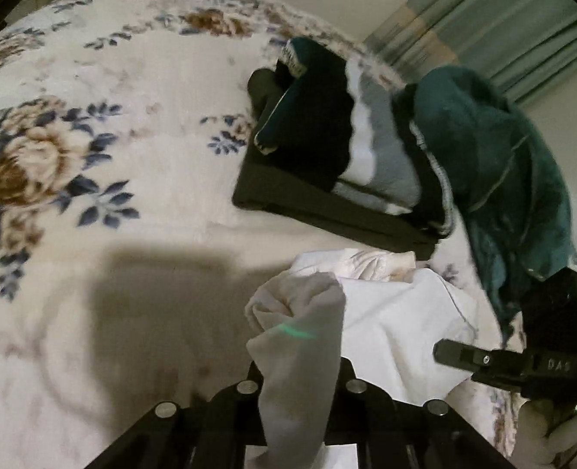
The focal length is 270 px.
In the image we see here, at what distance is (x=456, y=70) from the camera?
59.0 cm

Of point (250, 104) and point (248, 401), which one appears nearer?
point (248, 401)

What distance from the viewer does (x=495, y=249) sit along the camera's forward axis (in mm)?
473

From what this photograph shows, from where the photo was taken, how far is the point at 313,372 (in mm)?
73

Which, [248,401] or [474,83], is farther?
[474,83]

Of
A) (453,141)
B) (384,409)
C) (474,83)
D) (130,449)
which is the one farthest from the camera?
(474,83)

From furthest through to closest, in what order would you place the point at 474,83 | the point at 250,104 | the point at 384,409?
the point at 474,83, the point at 250,104, the point at 384,409

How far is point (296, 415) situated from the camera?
65mm

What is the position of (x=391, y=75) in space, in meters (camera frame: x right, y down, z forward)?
(0.350, -0.573, 0.769)

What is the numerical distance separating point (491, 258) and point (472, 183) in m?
0.173

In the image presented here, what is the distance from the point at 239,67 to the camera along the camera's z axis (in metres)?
0.296

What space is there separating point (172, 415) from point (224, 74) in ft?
1.070

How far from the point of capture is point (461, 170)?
18.26 inches

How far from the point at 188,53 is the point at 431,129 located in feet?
1.559

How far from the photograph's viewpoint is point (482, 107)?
1.775 ft

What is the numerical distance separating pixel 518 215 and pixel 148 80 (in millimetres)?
791

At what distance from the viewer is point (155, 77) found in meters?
0.213

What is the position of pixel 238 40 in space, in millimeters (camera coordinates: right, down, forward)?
(-82, -315, 340)

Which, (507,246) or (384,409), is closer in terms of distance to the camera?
(384,409)

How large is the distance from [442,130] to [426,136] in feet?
0.136

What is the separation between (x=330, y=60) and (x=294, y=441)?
1.215ft

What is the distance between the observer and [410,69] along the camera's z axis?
955 millimetres

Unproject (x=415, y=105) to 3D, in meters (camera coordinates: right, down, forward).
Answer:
(0.310, -0.333, 0.559)
